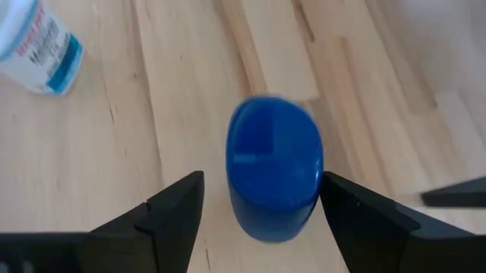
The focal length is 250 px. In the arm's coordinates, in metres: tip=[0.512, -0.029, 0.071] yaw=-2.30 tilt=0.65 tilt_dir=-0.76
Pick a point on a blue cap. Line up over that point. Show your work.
Blue cap: at (274, 143)
Going straight down, the gripper lands at: (266, 179)
Gap right in the image ≈ 0.001 m
Gap up in the image ≈ 0.012 m
Image right, in the arm's axes = (cos(yaw), sin(yaw)) = (cos(-2.30), sin(-2.30)) = (-0.666, -0.746)
Image up, in the arm's axes = (-sin(yaw), cos(yaw)) = (0.746, -0.666)
Move = gap right · image right + gap up · image up = 0.001 · (-0.666, -0.746) + 0.012 · (0.746, -0.666) = (0.008, -0.009) m
Goal = tip + move = (0.512, -0.029) + (0.008, -0.009) = (0.520, -0.038) m
Distance to move = √(0.008² + (-0.009)²) = 0.012 m
Lined up before moving (within 0.02 m)? 0.012 < 0.02, so yes
